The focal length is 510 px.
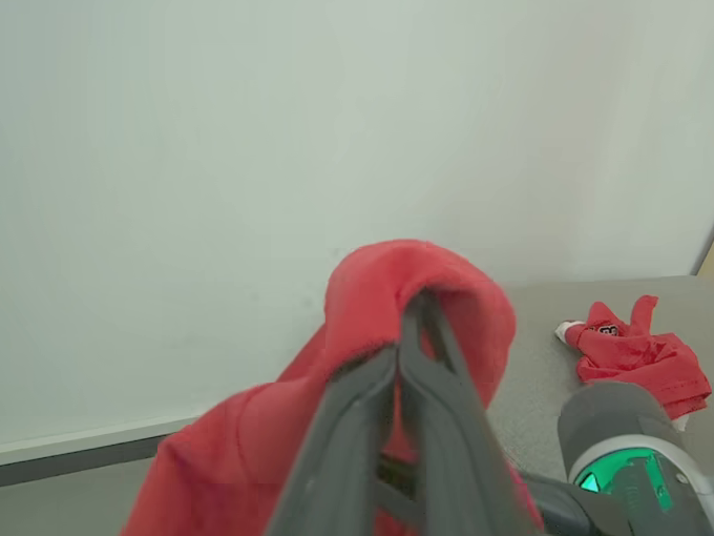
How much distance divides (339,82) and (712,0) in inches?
34.82

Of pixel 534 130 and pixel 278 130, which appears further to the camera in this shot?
pixel 534 130

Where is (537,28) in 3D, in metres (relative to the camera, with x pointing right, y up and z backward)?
(0.300, 0.397, -0.824)

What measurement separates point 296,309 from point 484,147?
42.7 centimetres

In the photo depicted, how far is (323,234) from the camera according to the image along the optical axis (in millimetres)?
800

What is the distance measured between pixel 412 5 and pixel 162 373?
2.093ft

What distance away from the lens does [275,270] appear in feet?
2.574

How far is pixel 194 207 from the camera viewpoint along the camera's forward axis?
2.249 feet

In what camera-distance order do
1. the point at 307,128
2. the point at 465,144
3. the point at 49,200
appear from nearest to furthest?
the point at 49,200, the point at 307,128, the point at 465,144

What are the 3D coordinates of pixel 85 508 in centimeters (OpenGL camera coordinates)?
(-37.4, -33.3, -71.1)

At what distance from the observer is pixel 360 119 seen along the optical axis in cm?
74.6

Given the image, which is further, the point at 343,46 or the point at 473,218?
the point at 473,218

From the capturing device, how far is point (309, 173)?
0.745 metres

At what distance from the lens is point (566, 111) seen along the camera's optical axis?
939mm

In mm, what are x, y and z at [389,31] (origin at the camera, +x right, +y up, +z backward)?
(47, 330, -710)

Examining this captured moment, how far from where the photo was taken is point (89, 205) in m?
0.623

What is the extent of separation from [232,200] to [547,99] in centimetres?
59.0

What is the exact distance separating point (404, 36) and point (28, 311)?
61.1 cm

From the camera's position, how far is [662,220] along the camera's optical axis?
127.6 cm

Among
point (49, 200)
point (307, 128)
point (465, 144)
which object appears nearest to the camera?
point (49, 200)

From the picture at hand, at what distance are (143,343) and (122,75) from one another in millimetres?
353

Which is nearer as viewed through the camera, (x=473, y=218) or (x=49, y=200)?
(x=49, y=200)

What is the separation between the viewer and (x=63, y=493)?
2.369 feet
